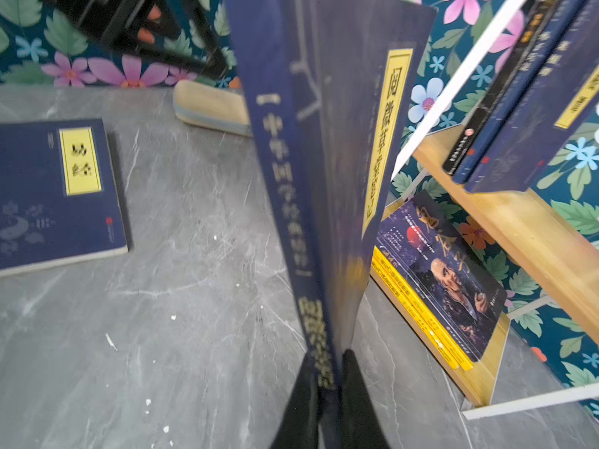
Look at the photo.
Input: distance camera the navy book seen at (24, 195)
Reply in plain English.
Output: The navy book seen at (24, 195) appears at a camera distance of 30.2 centimeters.
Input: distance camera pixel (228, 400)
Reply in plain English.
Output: Pixel (228, 400) appears at a camera distance of 26.7 centimeters.
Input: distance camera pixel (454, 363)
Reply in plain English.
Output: Pixel (454, 363) appears at a camera distance of 32.8 centimeters.
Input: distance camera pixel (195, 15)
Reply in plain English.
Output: Pixel (195, 15) appears at a camera distance of 16.4 centimeters.
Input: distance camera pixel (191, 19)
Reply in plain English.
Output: Pixel (191, 19) appears at a camera distance of 16.7 centimeters.
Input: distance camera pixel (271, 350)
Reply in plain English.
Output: Pixel (271, 350) appears at a camera distance of 30.6 centimeters.
